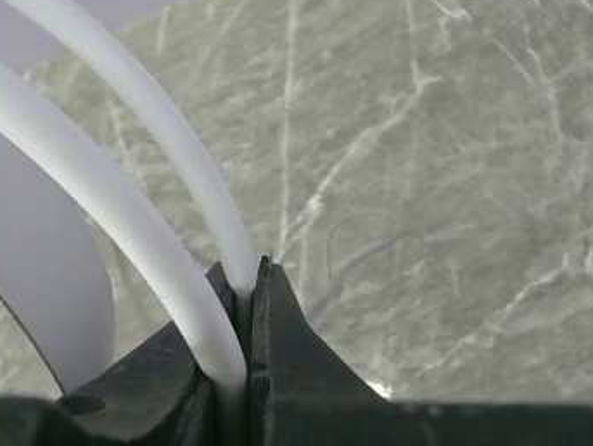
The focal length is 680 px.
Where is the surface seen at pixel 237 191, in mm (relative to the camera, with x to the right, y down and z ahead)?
(-53, -29, 611)

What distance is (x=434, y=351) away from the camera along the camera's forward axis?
0.512 metres

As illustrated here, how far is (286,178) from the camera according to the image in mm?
598

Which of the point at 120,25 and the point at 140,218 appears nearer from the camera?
the point at 140,218

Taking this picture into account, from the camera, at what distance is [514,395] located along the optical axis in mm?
485

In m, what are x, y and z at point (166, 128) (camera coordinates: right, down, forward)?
(-0.021, -0.015, 0.107)

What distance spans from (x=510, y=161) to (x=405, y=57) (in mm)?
133

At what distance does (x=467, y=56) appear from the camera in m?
0.572

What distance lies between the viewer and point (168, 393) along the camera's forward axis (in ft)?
0.262

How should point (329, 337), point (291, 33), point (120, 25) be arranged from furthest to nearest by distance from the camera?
point (120, 25)
point (291, 33)
point (329, 337)

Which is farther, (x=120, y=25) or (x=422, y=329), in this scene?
(x=120, y=25)

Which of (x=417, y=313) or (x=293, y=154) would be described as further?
(x=293, y=154)

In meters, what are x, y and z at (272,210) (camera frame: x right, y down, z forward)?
(-0.021, -0.012, 0.592)

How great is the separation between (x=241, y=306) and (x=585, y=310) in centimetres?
42.2

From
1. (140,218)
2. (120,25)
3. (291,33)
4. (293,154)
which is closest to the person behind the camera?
(140,218)

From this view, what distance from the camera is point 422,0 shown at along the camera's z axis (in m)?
0.602

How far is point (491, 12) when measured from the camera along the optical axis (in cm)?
57.5

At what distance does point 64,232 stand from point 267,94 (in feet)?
1.745

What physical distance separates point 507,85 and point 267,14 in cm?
24.4

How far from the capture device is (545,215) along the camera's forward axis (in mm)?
513

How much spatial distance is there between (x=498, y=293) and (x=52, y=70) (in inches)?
20.76

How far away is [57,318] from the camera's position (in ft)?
0.371

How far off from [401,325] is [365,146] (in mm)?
155
